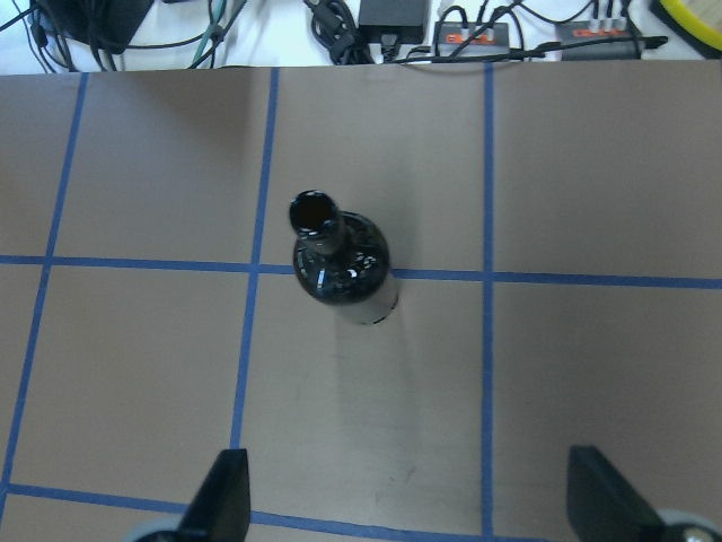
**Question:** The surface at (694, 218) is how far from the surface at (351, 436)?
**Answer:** about 39.5 cm

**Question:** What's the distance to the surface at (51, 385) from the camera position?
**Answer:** about 54.8 cm

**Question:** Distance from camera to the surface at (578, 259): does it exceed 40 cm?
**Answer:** yes

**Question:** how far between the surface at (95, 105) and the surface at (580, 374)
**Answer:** about 61.5 cm

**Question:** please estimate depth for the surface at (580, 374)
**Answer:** about 48.9 cm

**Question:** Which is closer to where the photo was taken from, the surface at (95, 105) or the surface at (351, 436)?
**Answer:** the surface at (351, 436)

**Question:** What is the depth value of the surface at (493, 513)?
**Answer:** about 47.1 cm

